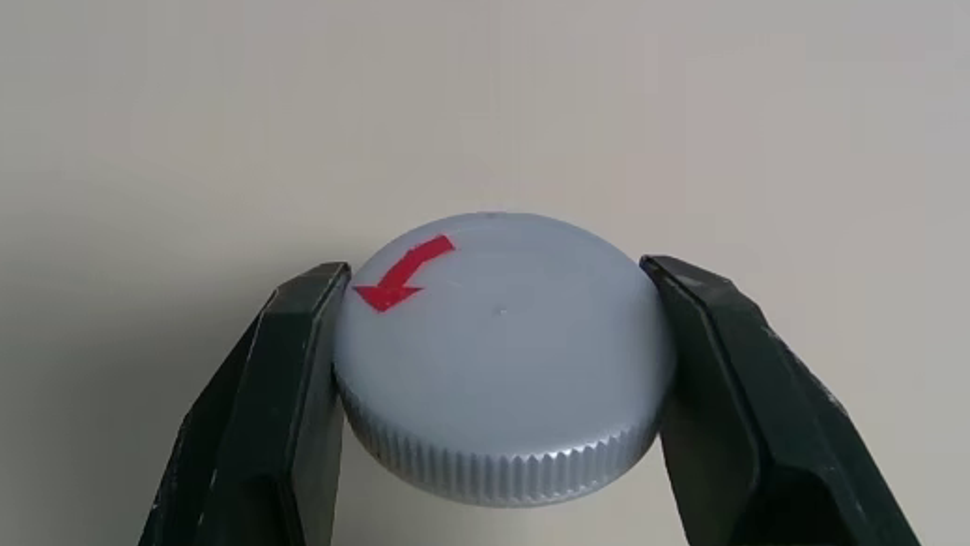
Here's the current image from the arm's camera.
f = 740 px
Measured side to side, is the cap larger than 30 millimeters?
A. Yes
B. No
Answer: A
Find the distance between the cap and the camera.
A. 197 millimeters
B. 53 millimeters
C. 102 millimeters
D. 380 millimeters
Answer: C
